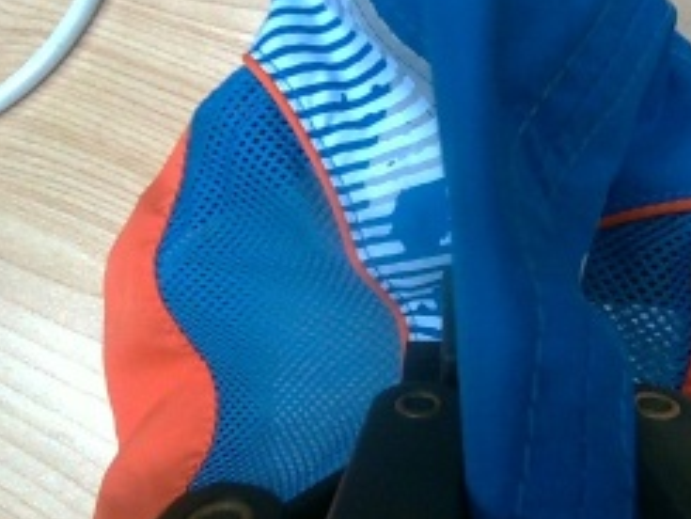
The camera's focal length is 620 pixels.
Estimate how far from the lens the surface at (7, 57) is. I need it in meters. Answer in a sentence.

Measured from the camera, the surface at (7, 57) is 0.199 meters away.

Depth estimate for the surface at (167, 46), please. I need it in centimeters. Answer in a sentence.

From the lens, the surface at (167, 46) is about 18.4 centimeters away.

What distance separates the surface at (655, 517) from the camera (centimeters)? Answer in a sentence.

The surface at (655, 517) appears at a camera distance of 5.8 centimeters.

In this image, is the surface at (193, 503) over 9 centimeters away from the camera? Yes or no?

no

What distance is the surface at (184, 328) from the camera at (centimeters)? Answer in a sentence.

The camera is separated from the surface at (184, 328) by 12.7 centimeters.

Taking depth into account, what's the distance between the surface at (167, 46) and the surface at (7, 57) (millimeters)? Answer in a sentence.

As the crow flies, the surface at (167, 46) to the surface at (7, 57) is 51 millimeters.

